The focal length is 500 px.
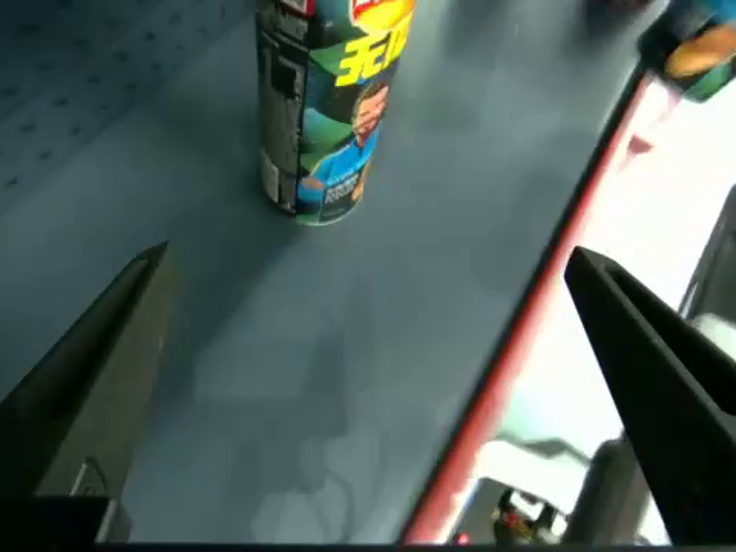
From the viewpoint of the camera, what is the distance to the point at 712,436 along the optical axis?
0.267ft

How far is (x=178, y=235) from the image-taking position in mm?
303

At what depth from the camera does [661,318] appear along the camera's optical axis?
10.4cm

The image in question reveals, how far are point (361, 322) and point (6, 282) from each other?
7.98 inches

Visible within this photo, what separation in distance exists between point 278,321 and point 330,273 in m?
0.044

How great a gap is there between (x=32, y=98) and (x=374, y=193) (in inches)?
8.19

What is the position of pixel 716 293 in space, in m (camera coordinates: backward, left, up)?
(-0.488, -0.324, -0.017)

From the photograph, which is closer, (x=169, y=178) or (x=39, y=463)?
(x=39, y=463)

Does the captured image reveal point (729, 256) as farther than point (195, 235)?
Yes

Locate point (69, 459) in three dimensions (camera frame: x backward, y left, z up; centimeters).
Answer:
(-7.2, 4.4, -2.7)

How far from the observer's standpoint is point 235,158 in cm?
33.6

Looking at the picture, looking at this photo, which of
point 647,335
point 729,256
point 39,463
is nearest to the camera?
point 39,463

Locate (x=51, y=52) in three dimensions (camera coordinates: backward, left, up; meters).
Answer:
(-0.265, 0.172, 0.122)

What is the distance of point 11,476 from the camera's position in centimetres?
6.5

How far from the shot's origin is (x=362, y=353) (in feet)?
0.945

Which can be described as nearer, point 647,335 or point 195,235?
point 647,335

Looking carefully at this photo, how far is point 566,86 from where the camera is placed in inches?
16.56

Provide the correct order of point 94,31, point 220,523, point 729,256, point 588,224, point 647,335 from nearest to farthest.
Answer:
point 647,335 < point 220,523 < point 94,31 < point 588,224 < point 729,256

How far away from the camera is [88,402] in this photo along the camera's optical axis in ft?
0.254

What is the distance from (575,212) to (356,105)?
0.197m

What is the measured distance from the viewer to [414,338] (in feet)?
0.975

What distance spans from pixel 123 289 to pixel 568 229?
31.5 centimetres

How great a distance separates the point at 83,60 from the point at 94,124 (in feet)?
0.141
